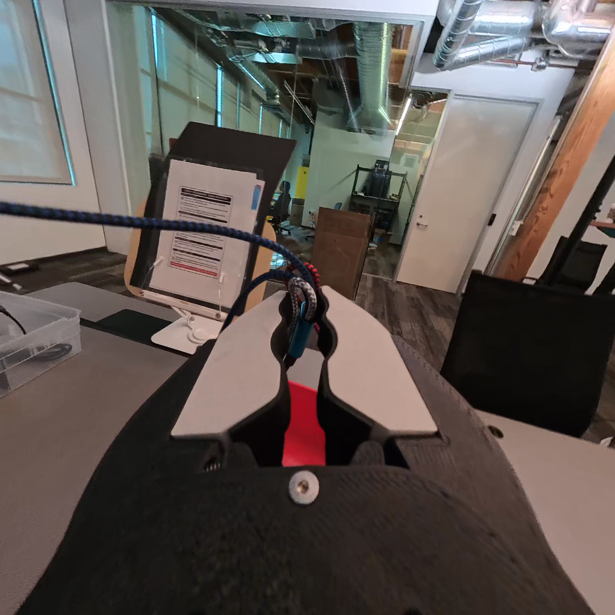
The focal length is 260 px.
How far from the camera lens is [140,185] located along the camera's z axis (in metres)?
3.206

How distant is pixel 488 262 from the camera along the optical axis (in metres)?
3.840

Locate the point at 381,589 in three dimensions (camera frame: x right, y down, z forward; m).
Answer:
(0.011, 0.042, 0.039)

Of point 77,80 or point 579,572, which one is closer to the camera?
point 579,572

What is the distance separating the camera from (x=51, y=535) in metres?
0.306

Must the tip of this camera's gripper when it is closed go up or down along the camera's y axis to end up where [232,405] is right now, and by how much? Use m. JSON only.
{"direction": "down", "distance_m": 0.033}

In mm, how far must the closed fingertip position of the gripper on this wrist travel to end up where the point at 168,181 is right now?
586

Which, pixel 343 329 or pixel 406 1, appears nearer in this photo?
pixel 343 329

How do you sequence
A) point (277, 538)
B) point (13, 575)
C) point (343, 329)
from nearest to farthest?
point (277, 538)
point (343, 329)
point (13, 575)

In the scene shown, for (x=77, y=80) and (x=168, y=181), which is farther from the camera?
(x=77, y=80)

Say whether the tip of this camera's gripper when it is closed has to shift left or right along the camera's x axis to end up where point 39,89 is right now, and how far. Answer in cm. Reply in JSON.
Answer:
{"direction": "left", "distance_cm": 248.4}

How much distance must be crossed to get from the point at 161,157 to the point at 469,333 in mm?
3942

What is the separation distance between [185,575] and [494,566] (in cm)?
4.9

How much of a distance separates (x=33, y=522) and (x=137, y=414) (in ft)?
1.456

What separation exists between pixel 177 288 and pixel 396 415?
60.5 centimetres

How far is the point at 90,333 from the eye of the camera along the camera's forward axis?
0.643 metres

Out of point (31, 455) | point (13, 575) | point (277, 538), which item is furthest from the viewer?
point (31, 455)

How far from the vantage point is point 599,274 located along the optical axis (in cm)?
335.9

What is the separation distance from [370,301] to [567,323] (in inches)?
94.09

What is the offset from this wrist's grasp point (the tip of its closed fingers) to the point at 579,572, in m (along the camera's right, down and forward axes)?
(0.404, 0.399, 0.237)

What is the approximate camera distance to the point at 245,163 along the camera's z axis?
0.572 m

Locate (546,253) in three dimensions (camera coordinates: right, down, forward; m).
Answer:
(3.200, -0.726, 3.449)

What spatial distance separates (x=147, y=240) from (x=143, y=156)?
340.7 cm

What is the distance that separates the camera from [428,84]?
3.049 m

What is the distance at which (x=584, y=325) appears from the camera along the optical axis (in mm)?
745

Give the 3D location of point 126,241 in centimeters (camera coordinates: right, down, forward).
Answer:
(-223.7, -81.5, 318.1)

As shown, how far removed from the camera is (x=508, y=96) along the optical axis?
9.625 feet
